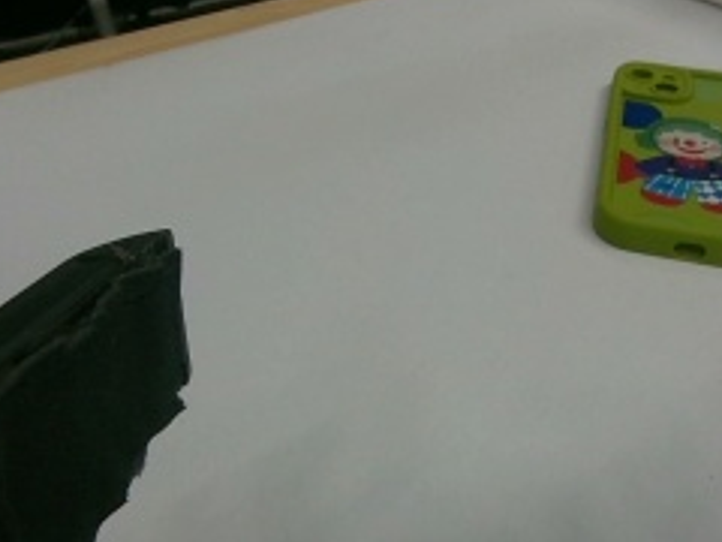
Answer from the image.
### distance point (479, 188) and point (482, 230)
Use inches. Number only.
1.2

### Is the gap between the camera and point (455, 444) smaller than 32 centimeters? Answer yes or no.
yes

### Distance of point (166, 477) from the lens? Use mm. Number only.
199

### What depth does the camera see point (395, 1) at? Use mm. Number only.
466

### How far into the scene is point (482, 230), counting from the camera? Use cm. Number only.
26.8

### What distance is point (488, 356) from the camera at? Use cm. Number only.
22.0

